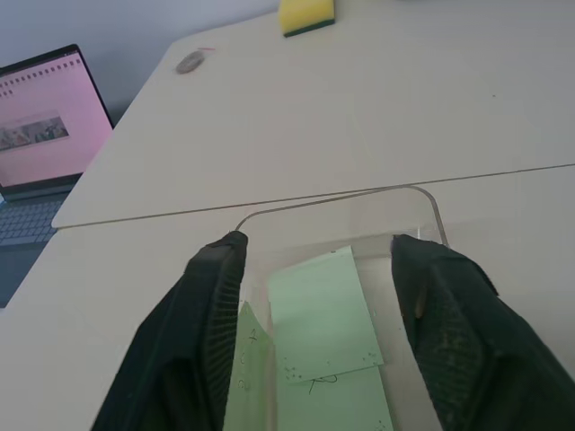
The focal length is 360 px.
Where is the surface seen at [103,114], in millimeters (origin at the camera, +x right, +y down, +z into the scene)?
(-331, -186, 631)

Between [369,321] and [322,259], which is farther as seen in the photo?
[322,259]

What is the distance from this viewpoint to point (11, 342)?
26.4 centimetres

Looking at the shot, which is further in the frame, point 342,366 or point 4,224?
point 4,224

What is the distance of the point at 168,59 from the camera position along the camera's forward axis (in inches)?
22.83

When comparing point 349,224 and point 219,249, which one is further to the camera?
point 349,224

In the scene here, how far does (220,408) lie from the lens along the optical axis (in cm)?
7.1

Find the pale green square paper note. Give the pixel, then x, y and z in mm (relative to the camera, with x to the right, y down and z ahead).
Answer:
(323, 315), at (20, 54, 193)

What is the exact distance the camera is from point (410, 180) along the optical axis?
24.1cm

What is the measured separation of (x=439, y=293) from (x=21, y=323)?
12.76 inches

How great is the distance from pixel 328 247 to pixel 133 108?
1.312ft

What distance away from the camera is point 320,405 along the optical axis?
163 millimetres

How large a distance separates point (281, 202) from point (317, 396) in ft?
0.46

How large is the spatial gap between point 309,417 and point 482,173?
180mm

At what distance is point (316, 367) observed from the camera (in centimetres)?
17.5

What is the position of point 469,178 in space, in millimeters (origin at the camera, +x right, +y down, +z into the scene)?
(118, -25, 228)

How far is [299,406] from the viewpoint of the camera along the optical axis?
165 mm

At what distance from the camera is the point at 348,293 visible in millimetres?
197
